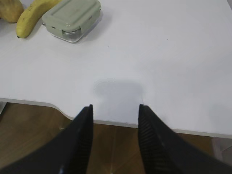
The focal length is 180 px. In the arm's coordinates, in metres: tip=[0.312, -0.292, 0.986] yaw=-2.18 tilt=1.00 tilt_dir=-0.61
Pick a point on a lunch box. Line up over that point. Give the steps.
Lunch box: at (71, 17)
Where the gripper would land: (111, 163)
Offset right in the image ≈ -0.094 m
Offset up in the image ≈ 0.308 m
Image right, in the arm's axes = (cos(yaw), sin(yaw)) = (cos(-2.18), sin(-2.18)) = (-0.572, -0.820)
Image up, in the arm's axes = (-sin(yaw), cos(yaw)) = (0.820, -0.572)
Move = offset right × image right + offset up × image up = -0.094 × (-0.572, -0.820) + 0.308 × (0.820, -0.572) = (0.306, -0.099) m
Target = tip + move = (0.312, -0.292) + (0.306, -0.099) = (0.618, -0.391) m
Length of the move = √(0.306² + (-0.099)²) = 0.322 m
Lined up before the move (within 0.02 m)? 0.322 ≥ 0.02, so no
